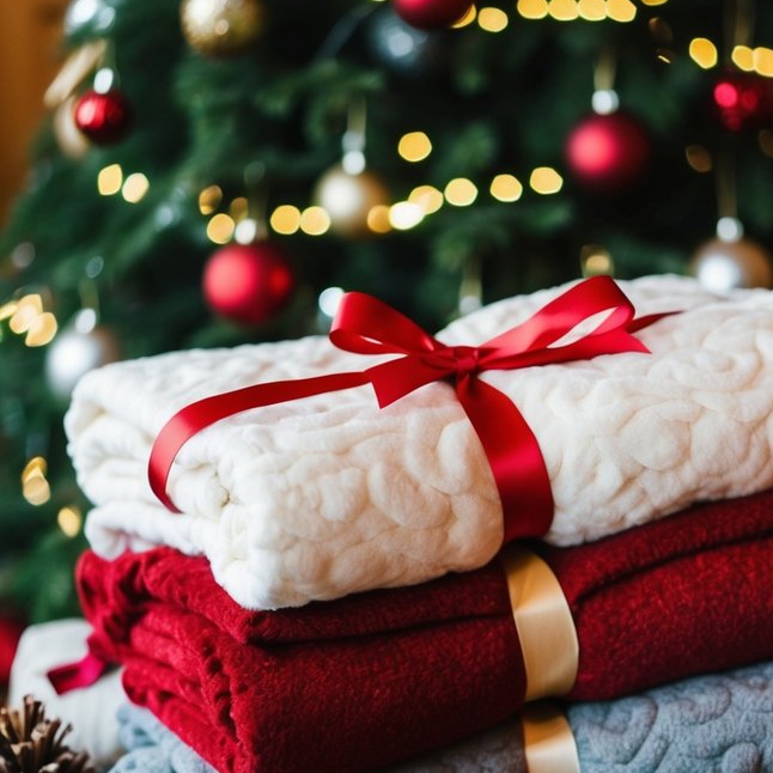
> Say the depth of the gray blanket @ (621, 767). I need it in inches.
38.0 inches
> I'd like to know the distance between the red folded blanket @ (473, 644) and the white fleece blanket @ (438, 468). I need it in inches.
3.3 inches
> Camera distance of the gold satin ribbon @ (541, 624)? I need it in inches.
37.4 inches
> Does the gold satin ribbon @ (541, 624) stretch wider than 1.9 inches? Answer yes or no.
no
> depth from camera for the white fleece blanket @ (438, 468)
I need it in inches.
36.4 inches
